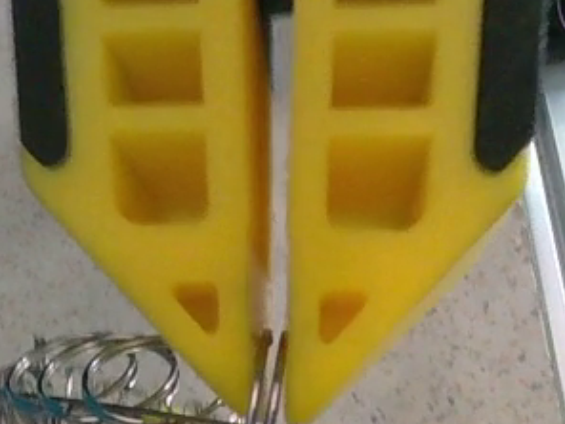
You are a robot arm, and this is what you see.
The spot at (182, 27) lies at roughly 3.1 in from the camera.
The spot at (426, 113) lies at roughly 3.1 in from the camera.
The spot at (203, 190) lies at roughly 3.5 in from the camera.
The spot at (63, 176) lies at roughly 3.2 in from the camera.
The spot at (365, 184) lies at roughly 3.4 in from the camera.
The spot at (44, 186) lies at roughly 3.2 in from the camera.
